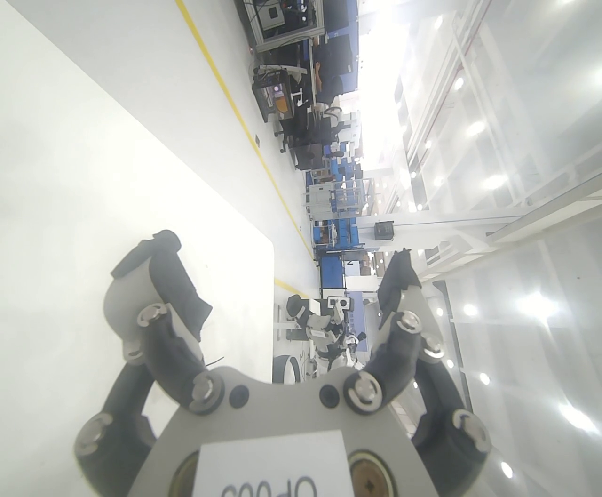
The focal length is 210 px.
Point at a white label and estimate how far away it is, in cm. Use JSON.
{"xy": [306, 465], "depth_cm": 4.9}
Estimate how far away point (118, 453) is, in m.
0.061
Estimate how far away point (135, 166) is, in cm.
30.7
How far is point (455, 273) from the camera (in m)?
5.513
